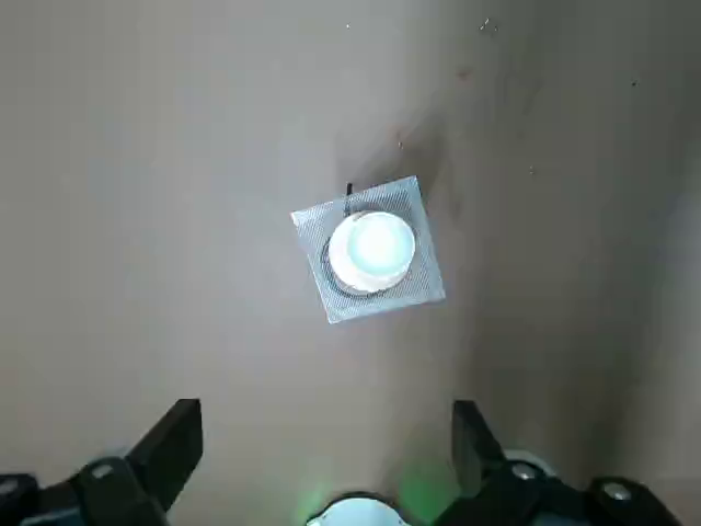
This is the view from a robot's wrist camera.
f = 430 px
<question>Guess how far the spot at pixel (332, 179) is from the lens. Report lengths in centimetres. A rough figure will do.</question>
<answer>About 54 centimetres.</answer>
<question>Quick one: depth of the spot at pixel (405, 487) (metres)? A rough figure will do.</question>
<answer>The camera is 0.69 metres from the spot at pixel (405, 487).</answer>
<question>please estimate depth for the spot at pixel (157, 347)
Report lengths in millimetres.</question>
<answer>Maybe 633 millimetres.</answer>
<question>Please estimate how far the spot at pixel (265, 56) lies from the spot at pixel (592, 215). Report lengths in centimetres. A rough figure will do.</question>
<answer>Best guess: 44 centimetres.</answer>
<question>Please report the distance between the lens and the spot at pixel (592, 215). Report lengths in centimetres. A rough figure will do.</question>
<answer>53 centimetres or so.</answer>
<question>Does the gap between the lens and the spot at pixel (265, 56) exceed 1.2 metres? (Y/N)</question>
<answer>N</answer>
